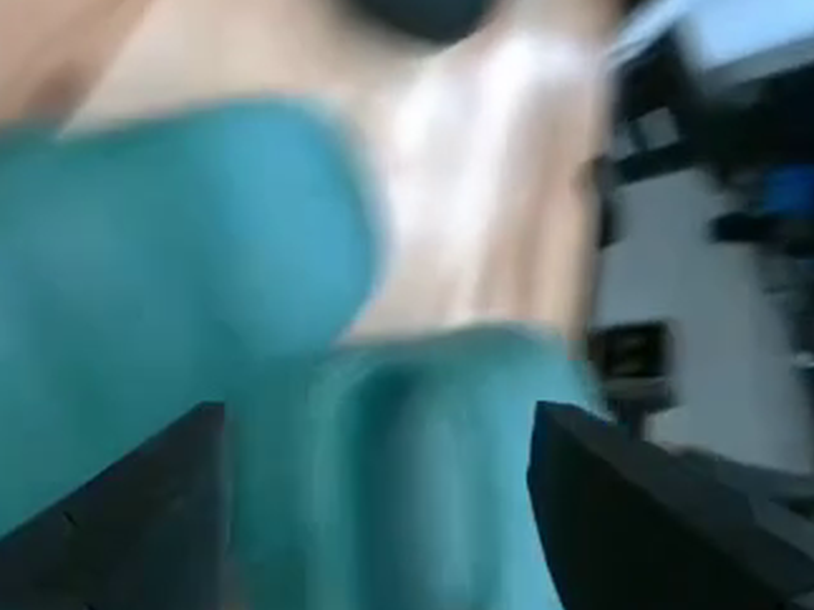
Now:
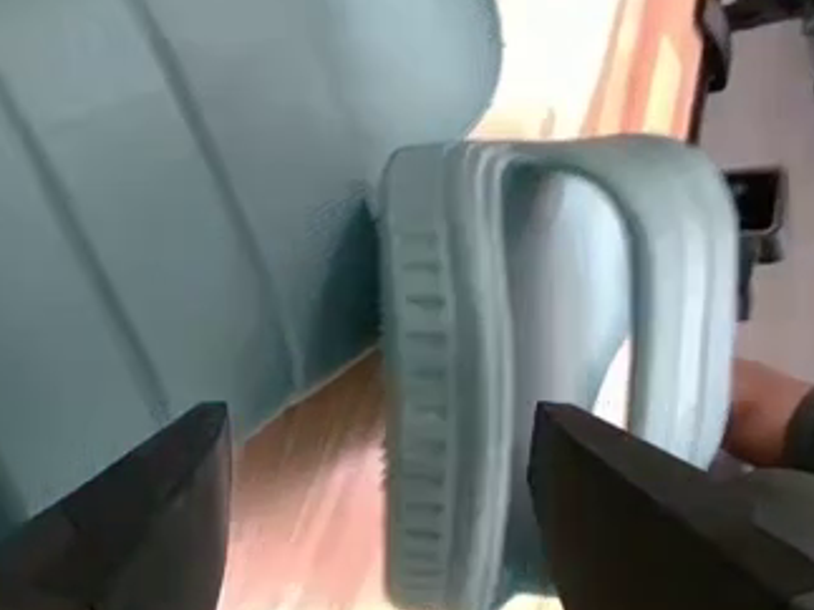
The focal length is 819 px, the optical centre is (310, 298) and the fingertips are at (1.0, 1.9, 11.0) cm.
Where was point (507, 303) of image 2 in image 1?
[360, 510]
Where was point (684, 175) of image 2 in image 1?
[535, 369]
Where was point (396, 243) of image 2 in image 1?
[257, 458]
